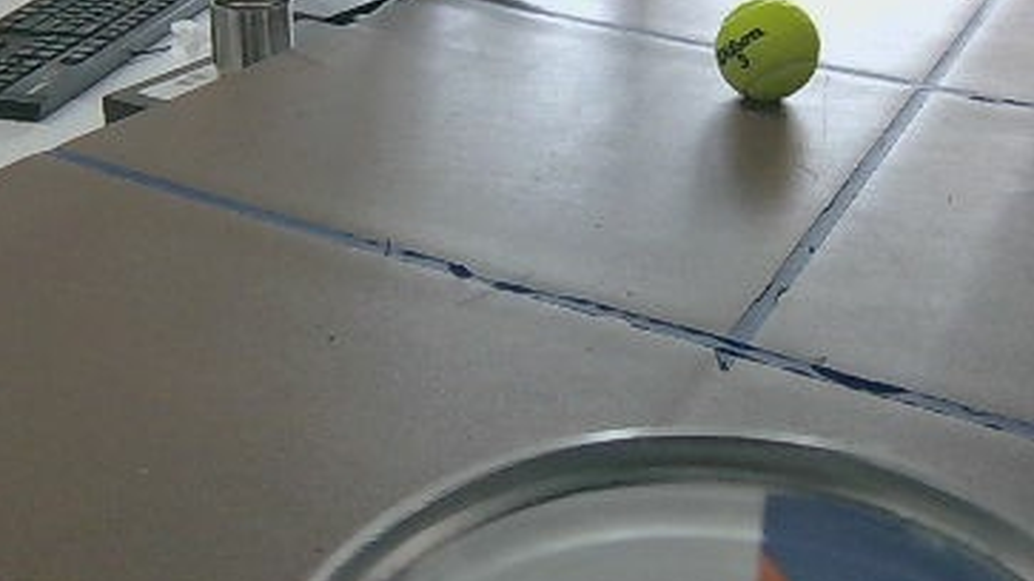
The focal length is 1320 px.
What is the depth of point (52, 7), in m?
1.230
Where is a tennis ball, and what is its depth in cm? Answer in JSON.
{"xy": [767, 49], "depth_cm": 84.0}
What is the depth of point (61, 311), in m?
0.575
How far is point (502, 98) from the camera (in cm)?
85.2
